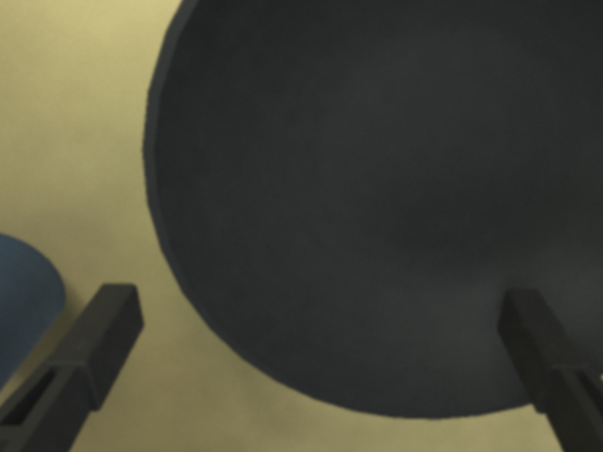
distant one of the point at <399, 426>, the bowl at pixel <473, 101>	point at <399, 426>
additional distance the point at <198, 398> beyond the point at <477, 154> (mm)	66
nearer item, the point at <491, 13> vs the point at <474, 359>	point at <491, 13>
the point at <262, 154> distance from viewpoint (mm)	149
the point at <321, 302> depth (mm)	171
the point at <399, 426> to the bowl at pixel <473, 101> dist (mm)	159
